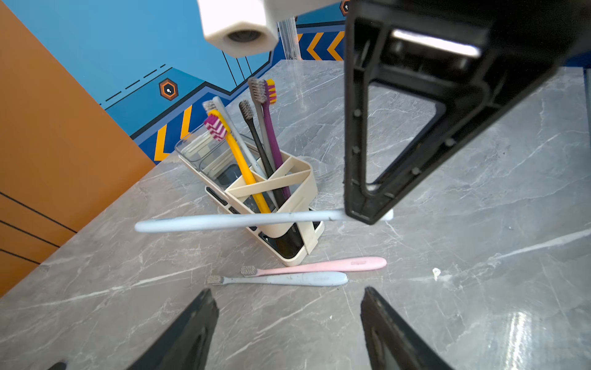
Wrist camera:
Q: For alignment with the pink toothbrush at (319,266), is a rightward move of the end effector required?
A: Yes
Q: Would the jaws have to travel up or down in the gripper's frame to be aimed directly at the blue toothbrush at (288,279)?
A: Down
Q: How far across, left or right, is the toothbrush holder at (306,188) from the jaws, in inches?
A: Right 0.7 in
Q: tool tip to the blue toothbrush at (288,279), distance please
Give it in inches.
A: 7.0 in
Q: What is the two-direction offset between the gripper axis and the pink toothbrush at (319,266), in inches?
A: Right 1.5 in, down 4.7 in
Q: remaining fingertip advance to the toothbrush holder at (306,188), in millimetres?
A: 127 mm
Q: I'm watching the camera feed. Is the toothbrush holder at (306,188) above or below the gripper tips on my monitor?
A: Above
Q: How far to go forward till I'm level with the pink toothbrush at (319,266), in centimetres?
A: 12.7 cm
